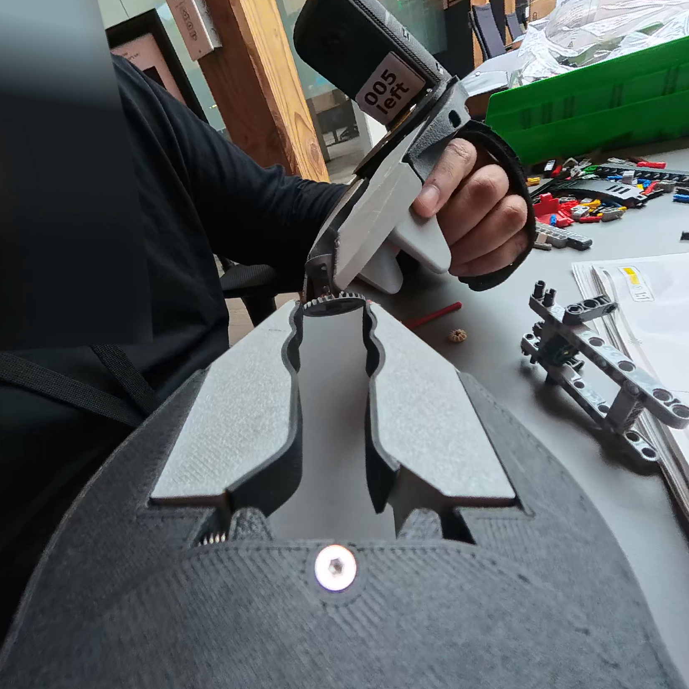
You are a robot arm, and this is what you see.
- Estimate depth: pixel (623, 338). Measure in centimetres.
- Around 20.3 cm.
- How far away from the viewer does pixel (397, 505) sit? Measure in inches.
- 3.0 in.
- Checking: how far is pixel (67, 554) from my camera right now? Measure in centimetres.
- 5.4 cm or so.
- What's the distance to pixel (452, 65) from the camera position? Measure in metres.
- Roughly 4.653 m.
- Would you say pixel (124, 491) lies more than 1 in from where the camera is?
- yes
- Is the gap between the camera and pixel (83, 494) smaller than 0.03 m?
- no
